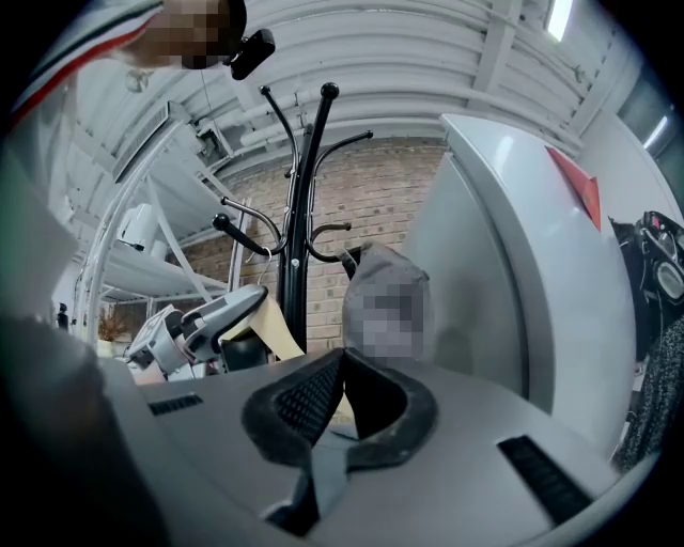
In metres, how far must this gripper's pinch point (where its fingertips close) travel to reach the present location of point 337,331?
0.64

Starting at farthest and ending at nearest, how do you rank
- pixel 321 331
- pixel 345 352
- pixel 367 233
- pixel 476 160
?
pixel 367 233, pixel 321 331, pixel 476 160, pixel 345 352

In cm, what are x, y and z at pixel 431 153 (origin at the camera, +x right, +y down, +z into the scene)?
(64.7, -87.8, 96.3)

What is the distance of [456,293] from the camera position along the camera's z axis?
0.26 m

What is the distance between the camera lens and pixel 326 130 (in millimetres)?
1024

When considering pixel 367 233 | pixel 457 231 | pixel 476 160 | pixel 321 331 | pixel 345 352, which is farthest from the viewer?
pixel 367 233

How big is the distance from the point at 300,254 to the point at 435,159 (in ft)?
4.12

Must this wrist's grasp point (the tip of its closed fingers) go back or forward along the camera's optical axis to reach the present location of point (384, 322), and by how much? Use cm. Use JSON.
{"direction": "forward", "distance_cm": 7.4}

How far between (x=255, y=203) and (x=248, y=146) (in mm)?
496

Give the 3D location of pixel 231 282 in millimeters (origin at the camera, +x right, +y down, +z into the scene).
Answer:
(-586, 60, 740)

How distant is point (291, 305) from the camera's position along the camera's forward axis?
9.88 inches

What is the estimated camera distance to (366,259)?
0.722ft

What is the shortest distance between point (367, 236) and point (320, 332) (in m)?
0.53

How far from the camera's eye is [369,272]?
20.0 cm

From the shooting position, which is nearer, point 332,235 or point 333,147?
point 333,147

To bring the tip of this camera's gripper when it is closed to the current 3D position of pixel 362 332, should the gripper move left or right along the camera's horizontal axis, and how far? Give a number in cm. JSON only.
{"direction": "right", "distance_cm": 2.8}

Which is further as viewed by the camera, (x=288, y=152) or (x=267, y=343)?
(x=288, y=152)

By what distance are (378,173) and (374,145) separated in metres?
0.34

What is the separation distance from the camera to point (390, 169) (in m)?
0.95

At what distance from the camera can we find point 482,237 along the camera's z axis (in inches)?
7.42

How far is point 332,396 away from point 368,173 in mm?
1135

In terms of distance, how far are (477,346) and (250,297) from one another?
0.33m

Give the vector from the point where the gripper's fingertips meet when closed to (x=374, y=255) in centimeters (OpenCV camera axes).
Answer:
(4.7, -7.3, 10.4)

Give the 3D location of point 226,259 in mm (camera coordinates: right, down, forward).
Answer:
(-767, -78, 914)

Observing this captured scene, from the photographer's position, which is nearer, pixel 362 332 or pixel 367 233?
pixel 362 332

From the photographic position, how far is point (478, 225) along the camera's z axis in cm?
19.4

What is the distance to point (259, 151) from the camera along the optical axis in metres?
1.22
